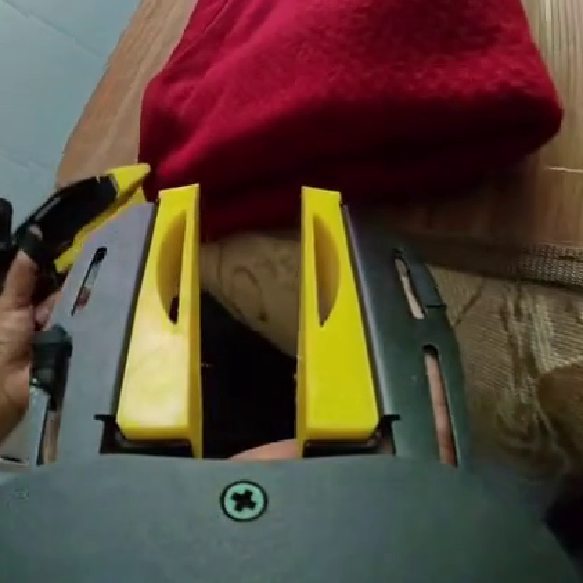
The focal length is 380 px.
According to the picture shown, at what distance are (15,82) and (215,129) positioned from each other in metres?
1.761

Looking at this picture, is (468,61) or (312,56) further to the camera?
(312,56)

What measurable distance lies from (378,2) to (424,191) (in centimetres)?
10.6

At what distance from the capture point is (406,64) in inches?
6.19

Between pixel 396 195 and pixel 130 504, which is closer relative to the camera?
pixel 130 504

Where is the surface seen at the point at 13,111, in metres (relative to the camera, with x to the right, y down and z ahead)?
(-1.272, -0.770, 1.322)

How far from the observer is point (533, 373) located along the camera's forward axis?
16.3 centimetres

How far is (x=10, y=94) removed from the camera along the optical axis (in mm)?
1283

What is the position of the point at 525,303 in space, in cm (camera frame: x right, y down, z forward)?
(10.9, 1.0, 16.5)

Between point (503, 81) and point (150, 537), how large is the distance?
0.595 ft

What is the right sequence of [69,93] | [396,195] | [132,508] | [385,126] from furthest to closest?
[69,93]
[396,195]
[385,126]
[132,508]

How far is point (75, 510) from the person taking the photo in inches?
1.89

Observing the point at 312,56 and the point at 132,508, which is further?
the point at 312,56

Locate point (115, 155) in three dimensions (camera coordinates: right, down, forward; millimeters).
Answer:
(-333, -249, 646)

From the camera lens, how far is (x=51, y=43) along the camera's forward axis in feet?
4.296

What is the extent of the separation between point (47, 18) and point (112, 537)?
6.774 ft

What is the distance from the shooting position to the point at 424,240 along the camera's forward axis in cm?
20.7

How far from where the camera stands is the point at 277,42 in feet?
0.707

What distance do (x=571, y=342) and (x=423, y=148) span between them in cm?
11.7

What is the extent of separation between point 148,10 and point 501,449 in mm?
1277

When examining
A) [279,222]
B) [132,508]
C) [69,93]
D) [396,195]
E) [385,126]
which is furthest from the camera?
[69,93]

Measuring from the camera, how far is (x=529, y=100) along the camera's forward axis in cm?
12.8

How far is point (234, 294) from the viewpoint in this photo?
0.338 metres
